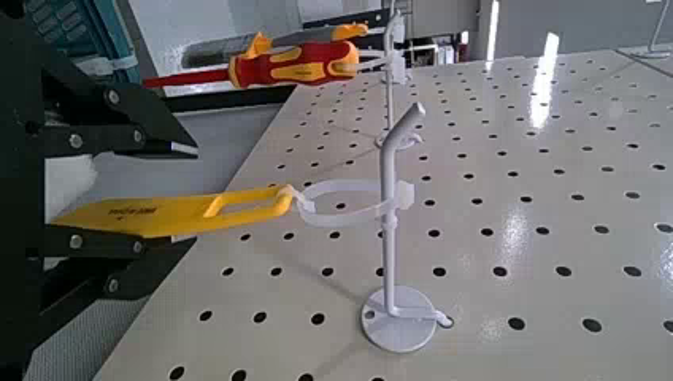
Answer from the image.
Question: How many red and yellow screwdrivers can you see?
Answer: One

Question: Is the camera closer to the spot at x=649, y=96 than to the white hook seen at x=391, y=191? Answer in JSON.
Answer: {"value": false}

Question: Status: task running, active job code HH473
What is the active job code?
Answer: HH473

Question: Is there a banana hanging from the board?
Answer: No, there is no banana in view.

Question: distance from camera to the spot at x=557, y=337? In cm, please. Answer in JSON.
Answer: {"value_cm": 13.7}

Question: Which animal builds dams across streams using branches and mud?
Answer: The beaver

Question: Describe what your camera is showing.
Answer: A black gripper is at the left by a flat yellow tool that hangs from a white loop on a metal hook, with a red and yellow screwdriver behind it and a pale board full of holes.

